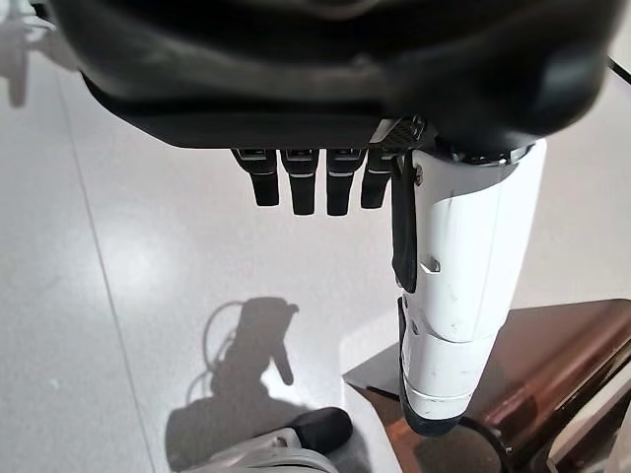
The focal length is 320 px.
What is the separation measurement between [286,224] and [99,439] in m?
0.475

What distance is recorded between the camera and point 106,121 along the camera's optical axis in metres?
0.735

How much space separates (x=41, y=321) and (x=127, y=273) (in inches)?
6.03

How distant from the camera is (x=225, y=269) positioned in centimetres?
64.0

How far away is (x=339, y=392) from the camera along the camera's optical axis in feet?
1.876

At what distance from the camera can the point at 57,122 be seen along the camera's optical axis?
2.351 ft

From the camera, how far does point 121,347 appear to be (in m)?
0.562

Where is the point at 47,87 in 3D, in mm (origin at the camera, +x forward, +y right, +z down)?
(753, -652, -341)

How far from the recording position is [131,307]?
0.592 m

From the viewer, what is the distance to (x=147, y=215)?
0.662m

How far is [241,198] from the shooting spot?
2.288 ft

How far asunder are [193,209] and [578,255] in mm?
875

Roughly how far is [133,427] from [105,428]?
4.3 cm

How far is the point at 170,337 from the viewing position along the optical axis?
579 mm

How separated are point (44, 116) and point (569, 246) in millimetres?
1237

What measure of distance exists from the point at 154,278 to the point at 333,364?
37.8 cm

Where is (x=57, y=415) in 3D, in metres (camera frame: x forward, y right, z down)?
(0.509, -0.425, 0.294)

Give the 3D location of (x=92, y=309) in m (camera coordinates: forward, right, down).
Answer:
(0.582, -0.421, 0.142)
